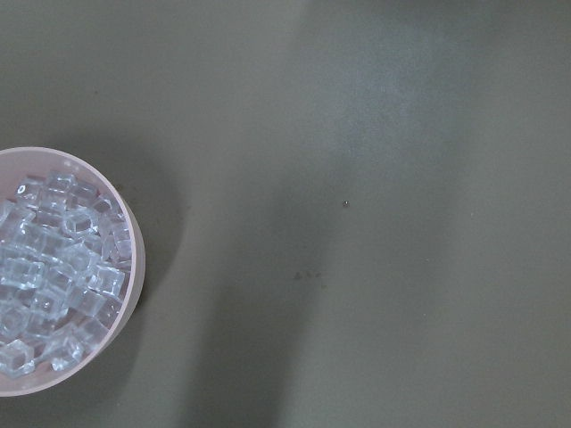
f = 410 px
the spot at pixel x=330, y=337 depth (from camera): 40 centimeters
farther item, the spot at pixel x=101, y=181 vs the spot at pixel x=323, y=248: the spot at pixel x=323, y=248
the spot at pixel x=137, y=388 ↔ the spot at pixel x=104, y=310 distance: 10 centimeters
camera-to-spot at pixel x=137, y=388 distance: 40 centimeters
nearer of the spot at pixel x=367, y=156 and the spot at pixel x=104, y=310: the spot at pixel x=104, y=310
